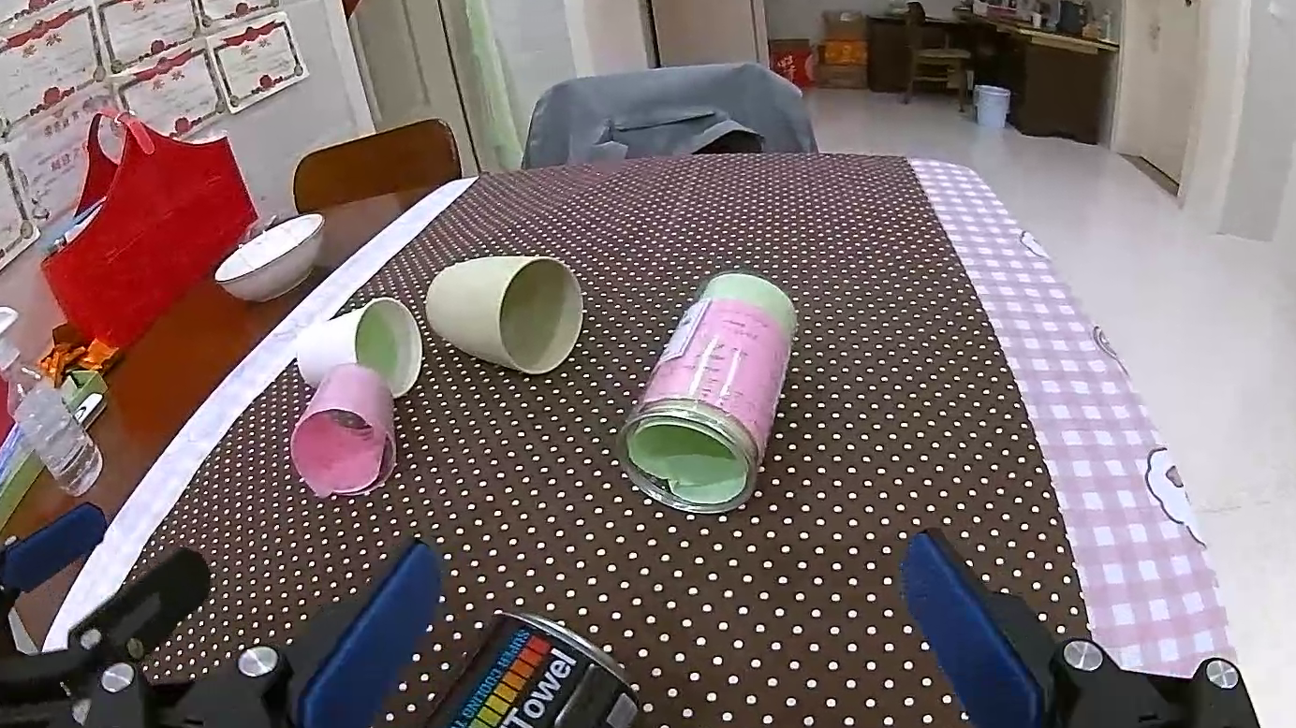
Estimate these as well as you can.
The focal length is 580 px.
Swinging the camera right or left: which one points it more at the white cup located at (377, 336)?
Left

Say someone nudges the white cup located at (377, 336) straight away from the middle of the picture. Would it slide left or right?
Left

